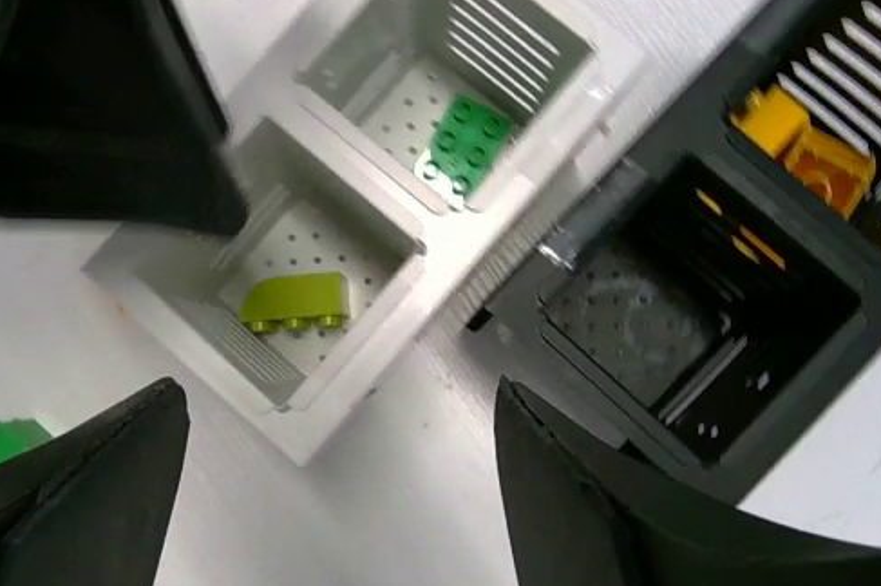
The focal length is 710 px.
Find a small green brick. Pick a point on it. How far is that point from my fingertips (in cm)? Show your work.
Where the fingertips would meet: pixel (339, 396), depth ≈ 14.9 cm
Small green brick: pixel (471, 134), depth ≈ 34.2 cm
Forward = object depth − fingertip depth = 34.2 − 14.9 = 19.3 cm
Right of the fingertips ≈ 5.5 cm
Down from the fingertips ≈ -10.5 cm
Distance = √(forward² + right² + down²) = √(19.3² + 5.5² + (-10.5)²) = 22.6 cm
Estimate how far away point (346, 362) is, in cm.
24.5
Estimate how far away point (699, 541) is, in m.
0.070
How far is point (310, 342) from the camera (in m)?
0.353
